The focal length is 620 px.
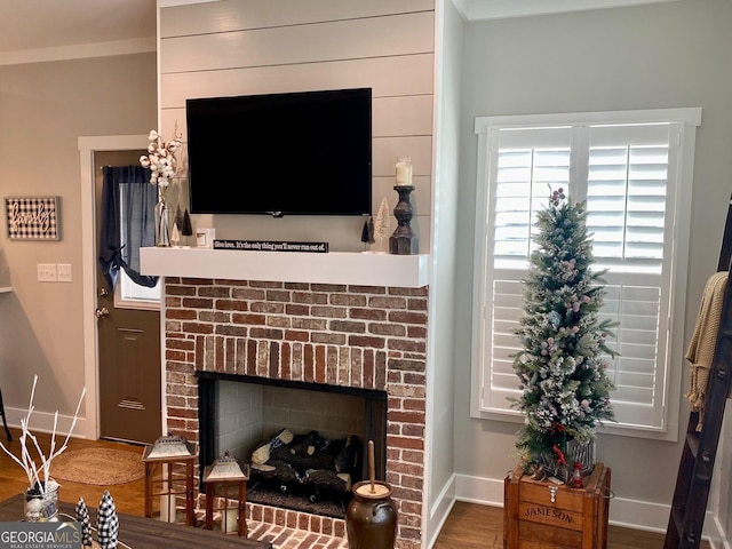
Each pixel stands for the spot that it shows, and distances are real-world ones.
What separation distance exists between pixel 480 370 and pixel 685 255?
119 cm

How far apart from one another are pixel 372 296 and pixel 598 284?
46.9 inches

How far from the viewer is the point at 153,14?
3.56 metres

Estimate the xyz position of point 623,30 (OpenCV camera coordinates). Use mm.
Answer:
(1286, -1218, 3074)

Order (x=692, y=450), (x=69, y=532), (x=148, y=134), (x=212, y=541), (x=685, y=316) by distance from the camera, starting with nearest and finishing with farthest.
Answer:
(x=69, y=532), (x=212, y=541), (x=692, y=450), (x=685, y=316), (x=148, y=134)

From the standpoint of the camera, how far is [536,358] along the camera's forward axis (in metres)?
2.83

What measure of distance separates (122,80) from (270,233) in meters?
1.89

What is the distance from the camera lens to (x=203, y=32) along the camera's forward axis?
10.4 ft

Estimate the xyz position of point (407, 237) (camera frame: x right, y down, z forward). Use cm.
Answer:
(19, -17, 276)

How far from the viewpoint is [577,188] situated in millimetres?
3184

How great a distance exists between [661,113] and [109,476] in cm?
373

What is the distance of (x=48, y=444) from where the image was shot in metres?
4.39

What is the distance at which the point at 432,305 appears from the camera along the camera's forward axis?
2.94 m

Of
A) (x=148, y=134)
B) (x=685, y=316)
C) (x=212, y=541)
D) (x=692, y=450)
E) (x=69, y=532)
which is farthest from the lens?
(x=148, y=134)

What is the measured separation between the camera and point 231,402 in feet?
11.5

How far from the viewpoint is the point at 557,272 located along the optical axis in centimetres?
279

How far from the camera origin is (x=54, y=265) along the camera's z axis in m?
4.48

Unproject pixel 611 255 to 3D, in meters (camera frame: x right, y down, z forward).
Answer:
(1.25, -0.10, 3.14)

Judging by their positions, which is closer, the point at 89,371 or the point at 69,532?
the point at 69,532

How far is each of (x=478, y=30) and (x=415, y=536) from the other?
8.66 feet

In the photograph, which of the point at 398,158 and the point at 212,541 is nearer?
the point at 212,541

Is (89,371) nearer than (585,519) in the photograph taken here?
No

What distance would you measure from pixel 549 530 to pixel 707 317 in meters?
1.18
